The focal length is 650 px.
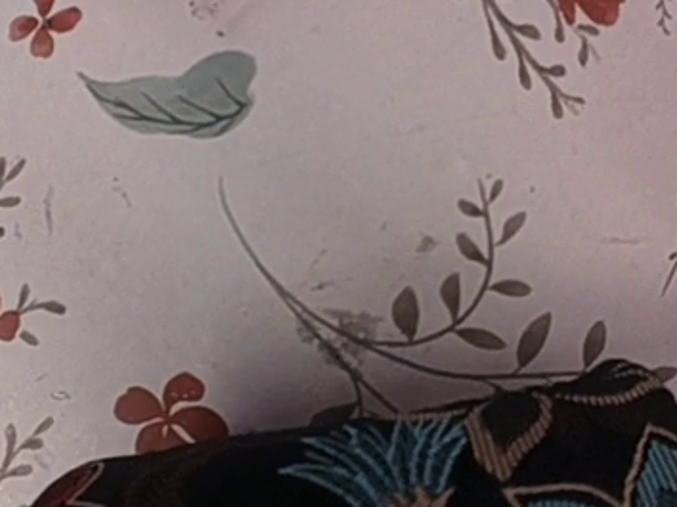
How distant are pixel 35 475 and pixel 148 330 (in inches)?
1.28

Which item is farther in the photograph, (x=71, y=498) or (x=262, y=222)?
(x=262, y=222)

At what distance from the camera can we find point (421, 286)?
0.308 ft

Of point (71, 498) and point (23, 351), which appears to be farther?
point (23, 351)

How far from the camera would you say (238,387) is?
3.72 inches

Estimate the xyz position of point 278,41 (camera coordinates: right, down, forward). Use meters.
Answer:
(-0.009, -0.032, 0.095)

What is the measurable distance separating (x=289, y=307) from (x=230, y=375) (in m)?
0.014

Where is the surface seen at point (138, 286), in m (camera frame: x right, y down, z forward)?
(-0.030, 0.005, 0.095)

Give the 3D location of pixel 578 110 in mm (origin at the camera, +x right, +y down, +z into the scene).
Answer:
(36, -22, 94)

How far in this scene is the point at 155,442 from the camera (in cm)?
9.5

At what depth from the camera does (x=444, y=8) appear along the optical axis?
0.095 meters

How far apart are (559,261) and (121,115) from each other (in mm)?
70

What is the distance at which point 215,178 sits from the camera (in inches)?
3.75

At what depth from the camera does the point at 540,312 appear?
93 millimetres

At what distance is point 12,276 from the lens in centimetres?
9.6

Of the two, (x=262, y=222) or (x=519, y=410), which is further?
(x=262, y=222)

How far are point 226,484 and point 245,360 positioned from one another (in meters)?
0.038

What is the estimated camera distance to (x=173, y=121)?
0.313ft

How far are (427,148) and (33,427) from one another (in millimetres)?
76

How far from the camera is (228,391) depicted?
0.310 feet

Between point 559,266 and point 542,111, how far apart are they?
0.077 ft
